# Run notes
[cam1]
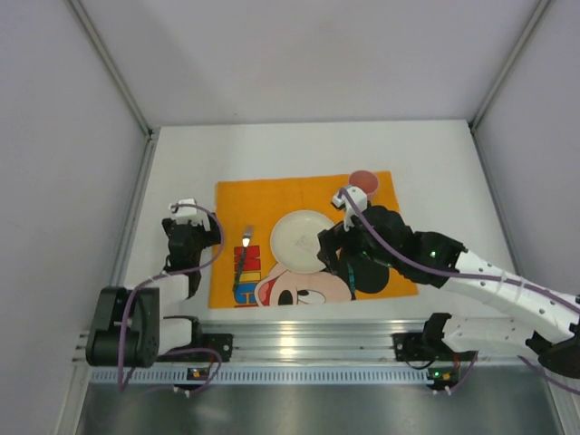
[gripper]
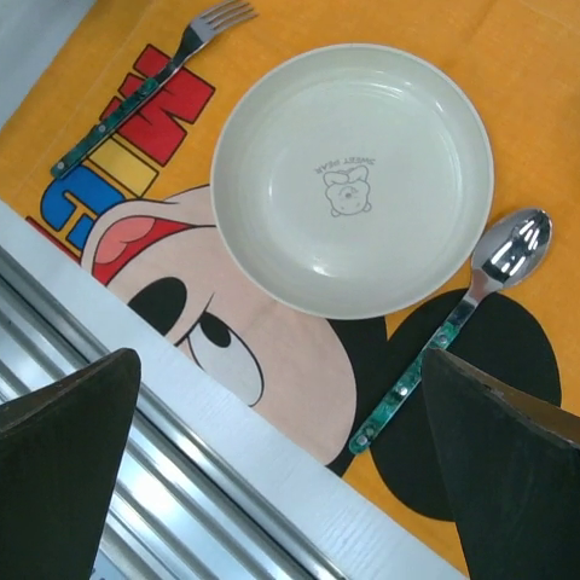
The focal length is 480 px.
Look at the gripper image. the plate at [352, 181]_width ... 20.3 centimetres
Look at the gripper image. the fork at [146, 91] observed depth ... 38.4 centimetres
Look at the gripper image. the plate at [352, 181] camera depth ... 35.7 centimetres
